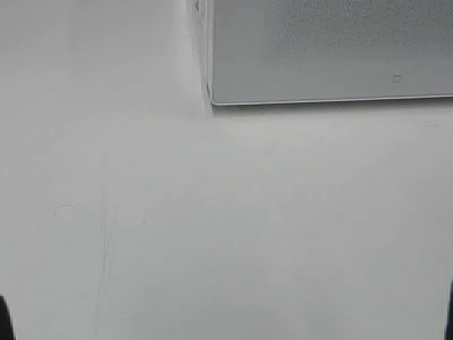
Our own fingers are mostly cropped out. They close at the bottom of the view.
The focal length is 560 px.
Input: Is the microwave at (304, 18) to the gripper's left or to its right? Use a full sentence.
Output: To reach the microwave at (304, 18), the hand has to go right.
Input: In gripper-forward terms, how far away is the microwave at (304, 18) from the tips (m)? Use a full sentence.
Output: The forward offset of the microwave at (304, 18) from the gripper's fingertips along the gripper's pointing direction is 0.375 m.
